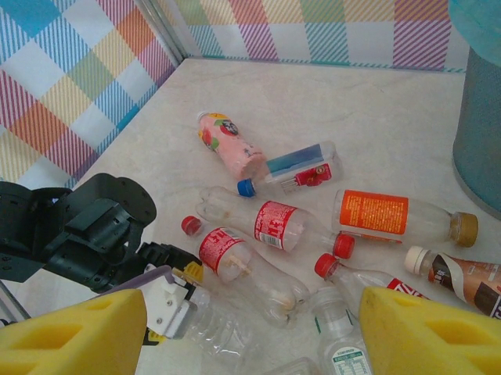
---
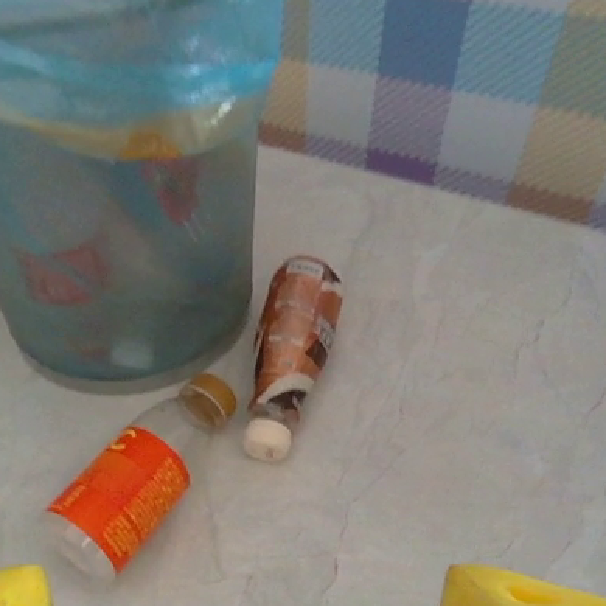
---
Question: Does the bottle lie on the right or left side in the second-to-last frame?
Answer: right

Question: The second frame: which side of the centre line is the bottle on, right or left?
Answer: left

